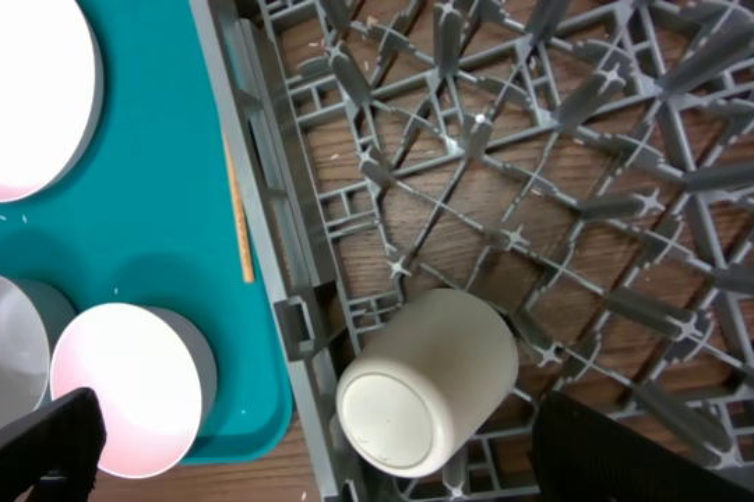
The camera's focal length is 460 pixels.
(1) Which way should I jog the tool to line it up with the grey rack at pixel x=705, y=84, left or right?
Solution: right
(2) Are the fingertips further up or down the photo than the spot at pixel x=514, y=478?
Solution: up
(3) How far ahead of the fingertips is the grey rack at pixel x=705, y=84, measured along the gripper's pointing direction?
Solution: 0.185m
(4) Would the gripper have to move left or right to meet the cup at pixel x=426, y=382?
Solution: right
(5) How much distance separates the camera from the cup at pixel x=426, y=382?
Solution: 0.182m
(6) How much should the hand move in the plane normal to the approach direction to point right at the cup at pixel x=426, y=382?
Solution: 0.044m right, then 0.053m down
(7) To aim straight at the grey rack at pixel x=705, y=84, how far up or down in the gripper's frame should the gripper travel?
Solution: 0.052m up
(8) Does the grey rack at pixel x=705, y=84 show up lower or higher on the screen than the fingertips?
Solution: higher
